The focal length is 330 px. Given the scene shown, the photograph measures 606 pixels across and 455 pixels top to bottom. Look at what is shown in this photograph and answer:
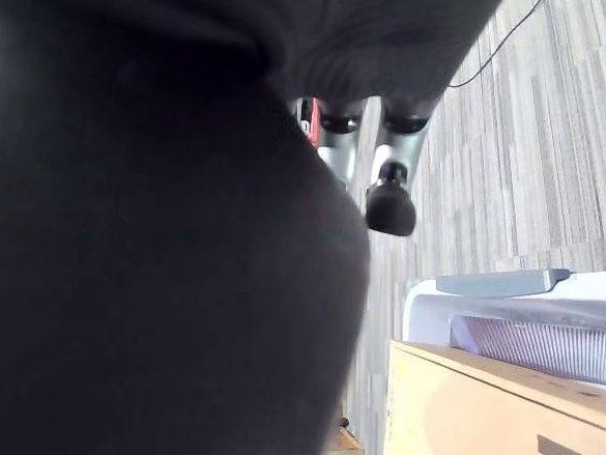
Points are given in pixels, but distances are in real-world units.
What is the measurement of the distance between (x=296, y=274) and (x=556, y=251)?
3.367 feet

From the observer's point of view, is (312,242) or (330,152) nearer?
(312,242)

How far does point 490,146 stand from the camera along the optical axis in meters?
1.145

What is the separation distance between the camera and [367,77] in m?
0.095

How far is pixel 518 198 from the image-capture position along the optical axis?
1.004 metres

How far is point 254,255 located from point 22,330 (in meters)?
0.036

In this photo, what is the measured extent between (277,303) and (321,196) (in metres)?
0.025

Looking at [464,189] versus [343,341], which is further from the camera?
[464,189]

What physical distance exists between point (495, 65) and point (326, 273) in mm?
1399

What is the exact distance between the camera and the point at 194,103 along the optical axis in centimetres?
6.1

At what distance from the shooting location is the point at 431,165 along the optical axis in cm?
145.2

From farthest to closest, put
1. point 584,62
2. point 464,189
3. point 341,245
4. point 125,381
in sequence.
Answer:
point 464,189, point 584,62, point 341,245, point 125,381

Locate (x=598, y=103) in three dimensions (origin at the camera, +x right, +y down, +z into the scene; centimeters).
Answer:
(70.0, -29.5, 82.9)

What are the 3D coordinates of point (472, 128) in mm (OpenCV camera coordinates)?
(610, -356, 1244)

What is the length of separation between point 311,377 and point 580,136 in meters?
1.077

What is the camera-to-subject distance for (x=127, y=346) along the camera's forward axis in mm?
49

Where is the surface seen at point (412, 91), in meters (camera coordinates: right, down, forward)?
(0.034, -0.042, 0.106)

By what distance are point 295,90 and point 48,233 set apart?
0.232ft

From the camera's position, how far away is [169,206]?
5.5 cm

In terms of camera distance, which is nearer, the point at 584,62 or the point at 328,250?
the point at 328,250

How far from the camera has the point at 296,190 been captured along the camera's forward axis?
6.8cm

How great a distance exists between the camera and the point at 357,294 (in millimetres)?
71

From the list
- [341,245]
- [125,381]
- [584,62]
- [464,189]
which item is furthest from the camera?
[464,189]
